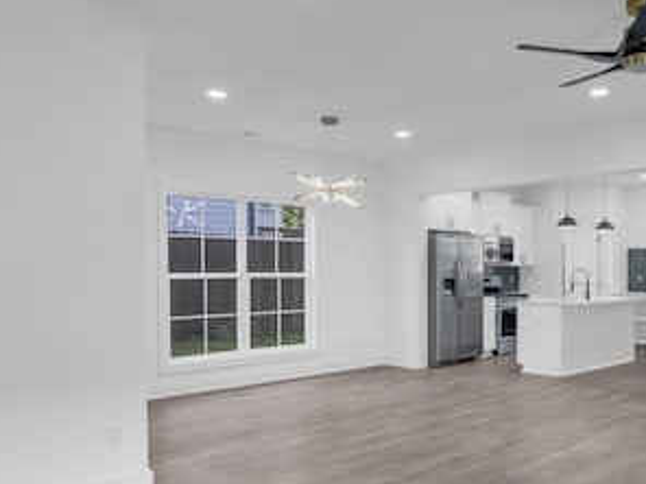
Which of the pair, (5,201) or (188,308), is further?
(188,308)

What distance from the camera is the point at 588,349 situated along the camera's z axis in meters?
7.74

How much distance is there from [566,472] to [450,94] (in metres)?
3.27

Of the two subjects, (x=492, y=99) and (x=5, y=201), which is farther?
(x=492, y=99)

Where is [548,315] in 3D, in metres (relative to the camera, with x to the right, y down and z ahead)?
(2.77, 0.90, 7.48)

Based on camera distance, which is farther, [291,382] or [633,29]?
[291,382]

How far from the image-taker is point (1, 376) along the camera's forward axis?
11.9 feet

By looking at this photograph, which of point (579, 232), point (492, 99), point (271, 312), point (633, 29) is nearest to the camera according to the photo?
point (633, 29)

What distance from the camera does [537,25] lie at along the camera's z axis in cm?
387

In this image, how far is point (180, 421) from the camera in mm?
5943

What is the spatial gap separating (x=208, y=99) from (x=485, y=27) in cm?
287

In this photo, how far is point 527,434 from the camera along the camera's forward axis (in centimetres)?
485

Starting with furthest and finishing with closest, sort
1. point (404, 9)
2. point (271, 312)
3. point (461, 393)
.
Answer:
point (271, 312) → point (461, 393) → point (404, 9)

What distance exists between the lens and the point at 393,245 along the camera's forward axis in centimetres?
882

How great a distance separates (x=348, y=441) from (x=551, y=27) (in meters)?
3.34

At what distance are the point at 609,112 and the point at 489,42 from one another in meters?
2.24

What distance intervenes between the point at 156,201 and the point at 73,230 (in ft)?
10.9

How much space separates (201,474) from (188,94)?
3198mm

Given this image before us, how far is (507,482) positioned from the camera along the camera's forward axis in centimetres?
378

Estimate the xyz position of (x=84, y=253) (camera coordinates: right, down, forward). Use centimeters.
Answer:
(-126, 8, 387)

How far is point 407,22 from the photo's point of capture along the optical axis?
402 centimetres

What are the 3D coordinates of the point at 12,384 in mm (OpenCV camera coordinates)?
(-1535, 742, 3641)

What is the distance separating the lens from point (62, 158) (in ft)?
12.6
